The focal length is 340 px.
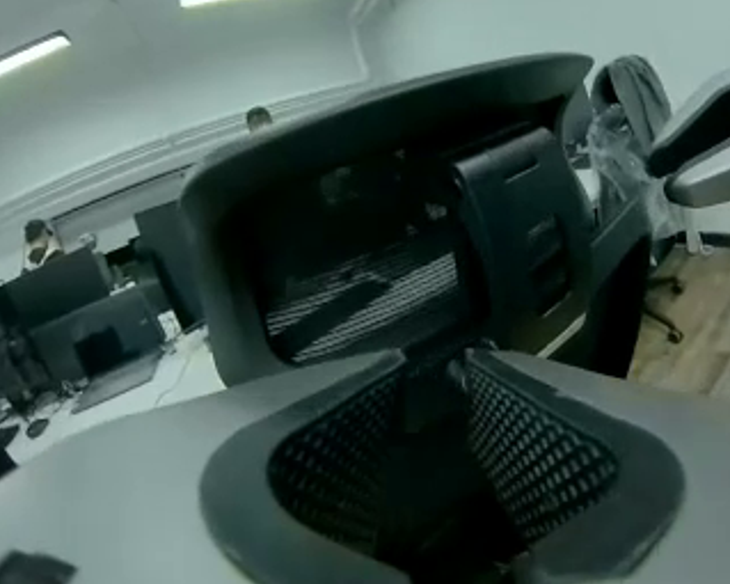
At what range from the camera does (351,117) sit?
13.8cm

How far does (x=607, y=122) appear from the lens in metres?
0.906

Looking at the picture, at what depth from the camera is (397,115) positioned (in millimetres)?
142

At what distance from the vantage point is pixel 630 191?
0.989 metres

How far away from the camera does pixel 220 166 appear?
5.78 inches

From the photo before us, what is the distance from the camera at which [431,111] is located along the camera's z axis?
145mm

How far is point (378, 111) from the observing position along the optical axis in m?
0.138

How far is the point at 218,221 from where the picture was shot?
0.170m

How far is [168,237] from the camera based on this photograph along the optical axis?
3.292 ft
